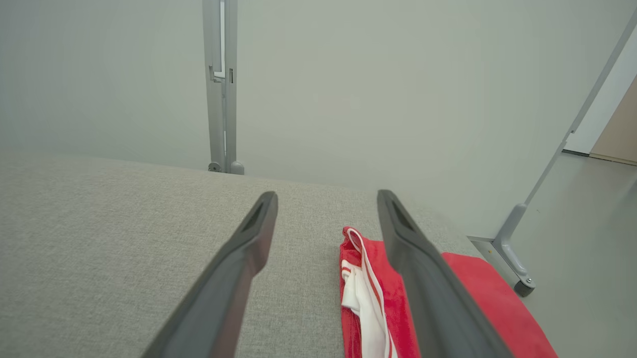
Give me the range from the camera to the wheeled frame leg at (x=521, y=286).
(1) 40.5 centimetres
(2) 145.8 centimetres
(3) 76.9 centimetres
3

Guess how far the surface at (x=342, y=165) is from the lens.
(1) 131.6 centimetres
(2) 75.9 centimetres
2

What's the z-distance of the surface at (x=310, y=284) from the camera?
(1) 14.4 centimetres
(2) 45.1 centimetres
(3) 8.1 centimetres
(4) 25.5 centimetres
4

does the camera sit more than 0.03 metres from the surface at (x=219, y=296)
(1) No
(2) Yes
2

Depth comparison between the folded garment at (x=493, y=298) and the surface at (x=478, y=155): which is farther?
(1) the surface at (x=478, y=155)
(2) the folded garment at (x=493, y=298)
1

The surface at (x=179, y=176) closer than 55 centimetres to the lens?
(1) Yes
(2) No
1

